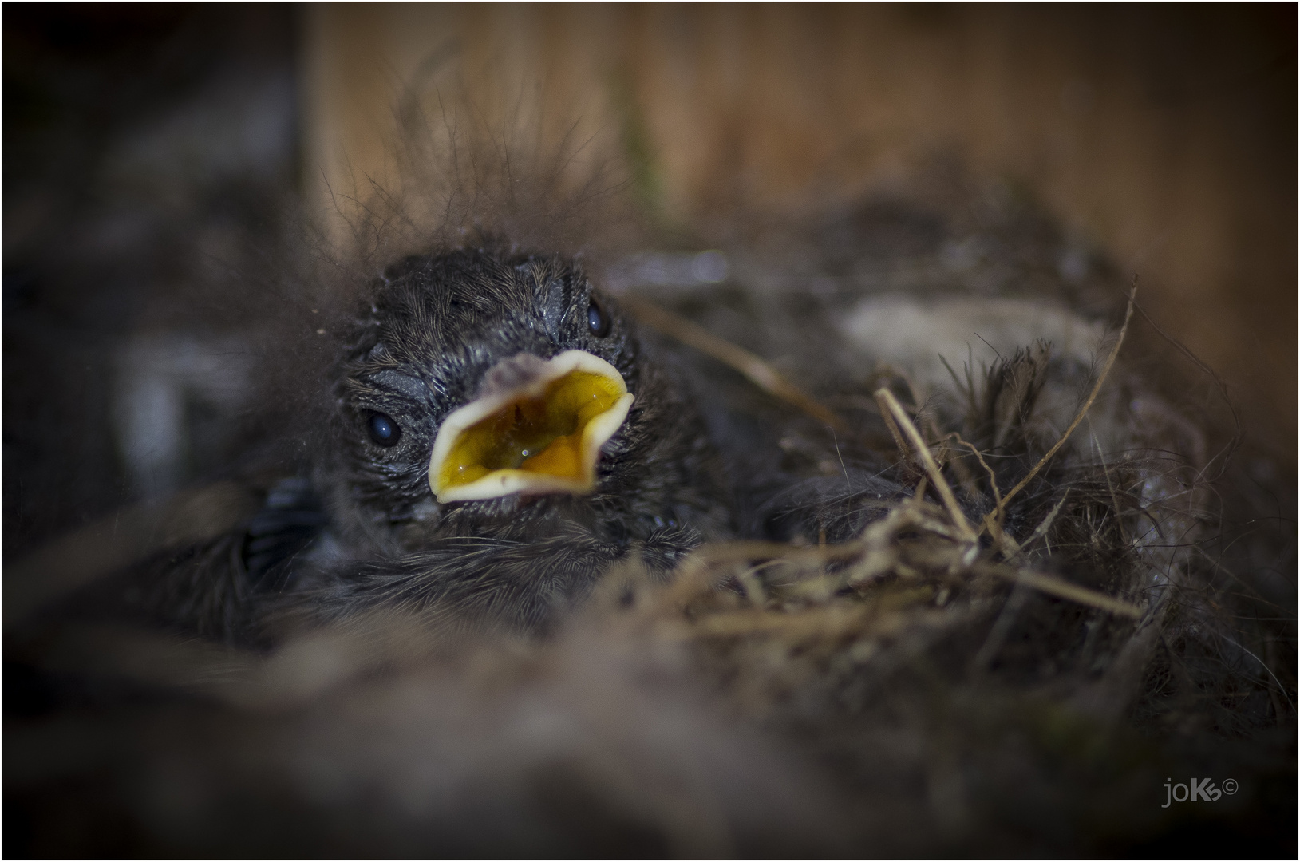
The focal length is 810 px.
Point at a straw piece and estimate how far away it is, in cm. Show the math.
Pixel: (1080, 411)
Edge pixels: (1000, 520), (1135, 278)
Apparent size = √((1135 − 1000)² + (520 − 278)²) = 277 px
Real size ≈ 1.8 cm
Depth = focal length × real size / apparent size = 810 × 1.8 / 277 = 5.3 cm
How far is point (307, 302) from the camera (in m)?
0.066
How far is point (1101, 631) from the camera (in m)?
0.045
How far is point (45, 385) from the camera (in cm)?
7.4
